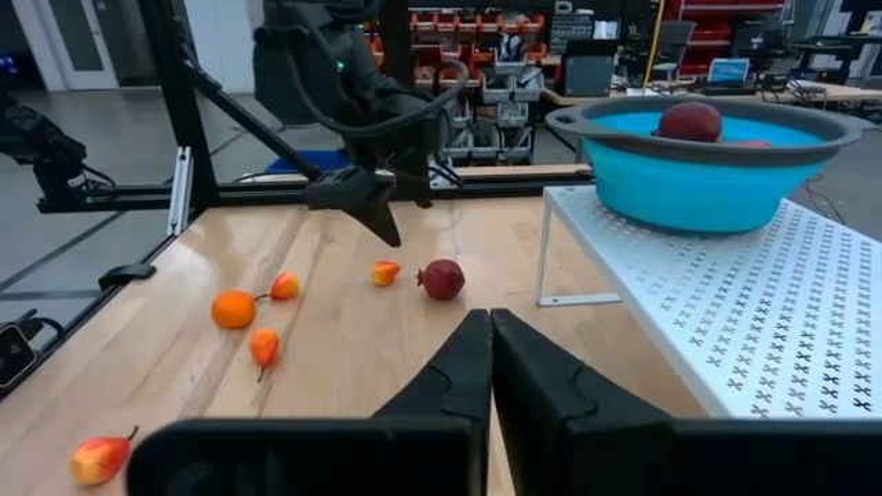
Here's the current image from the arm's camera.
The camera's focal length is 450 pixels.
> If this photo were placed immediately to the left of another photo, would the small orange fruit at 234,309 be closer to the join than to this photo's outer edge?
no
> With the origin at the small orange fruit at 234,309 and x increasing to the right in the image, is the dark red fruit at 438,277's x coordinate negative or positive?
positive
